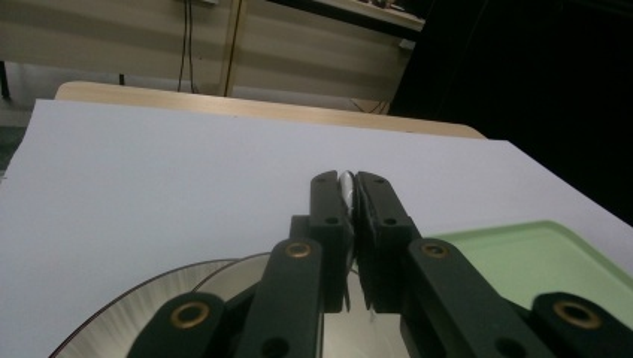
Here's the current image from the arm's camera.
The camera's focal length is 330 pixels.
Question: For my depth test, please say which of point (608, 246) and point (324, 220) is the farther object. Reply in plain English.
Answer: Comparing point (324, 220) and point (608, 246), the more distant object is point (608, 246).

Question: From this vantage point, how far off is point (115, 209)? Reply in plain English.
Answer: The camera is separated from point (115, 209) by 24.7 centimeters.

Question: What distance is point (262, 78) from the camera at? Reply in plain English.
Answer: The depth of point (262, 78) is 156.7 centimeters.

